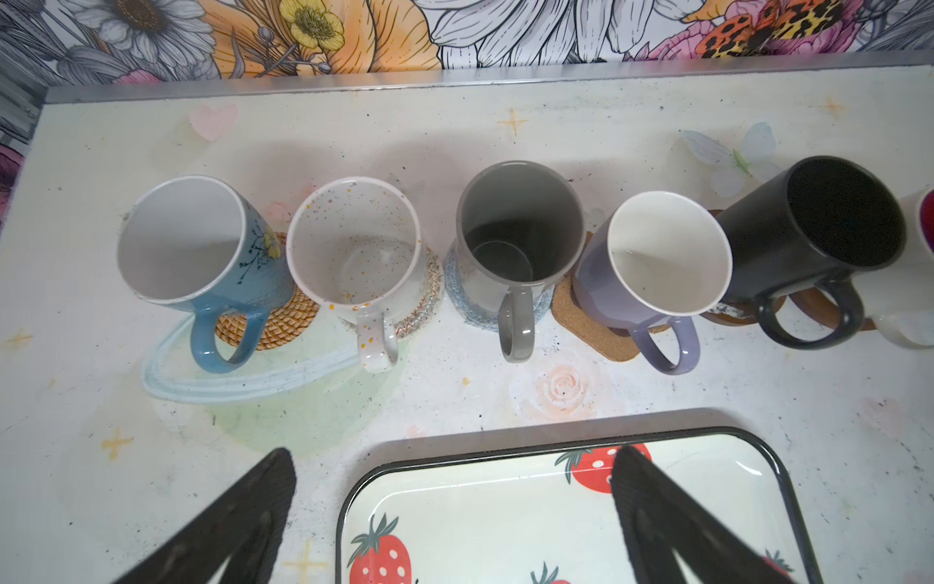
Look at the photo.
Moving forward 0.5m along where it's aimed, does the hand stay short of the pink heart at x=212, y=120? No.
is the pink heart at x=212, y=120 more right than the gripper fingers No.
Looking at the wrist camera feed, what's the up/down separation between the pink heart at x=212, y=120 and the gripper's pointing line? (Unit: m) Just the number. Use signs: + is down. -0.073
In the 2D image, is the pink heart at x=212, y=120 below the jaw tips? No.
